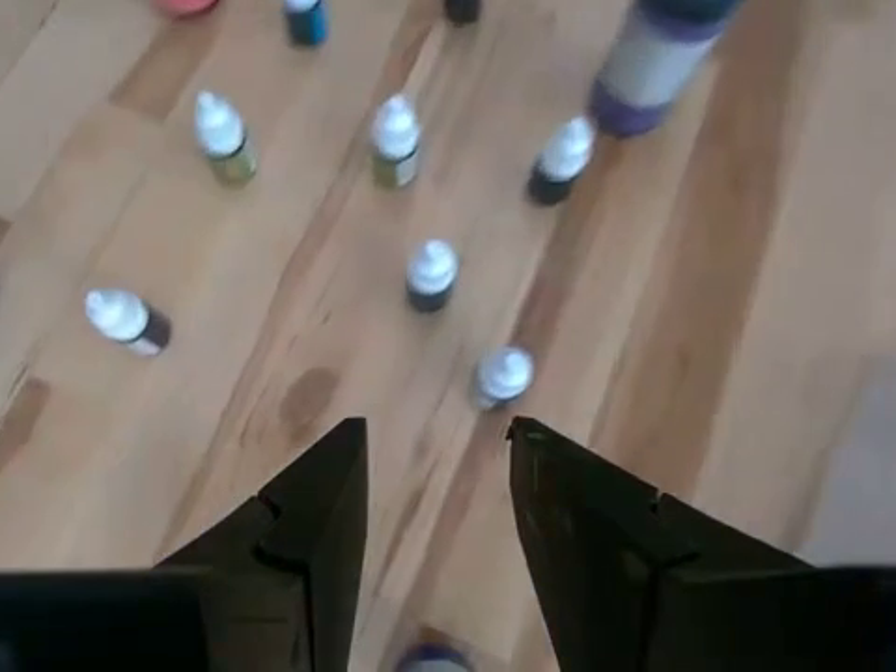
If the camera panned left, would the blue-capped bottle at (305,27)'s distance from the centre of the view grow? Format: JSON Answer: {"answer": "no"}
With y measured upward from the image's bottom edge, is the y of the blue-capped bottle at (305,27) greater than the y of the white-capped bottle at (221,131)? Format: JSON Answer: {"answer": "yes"}
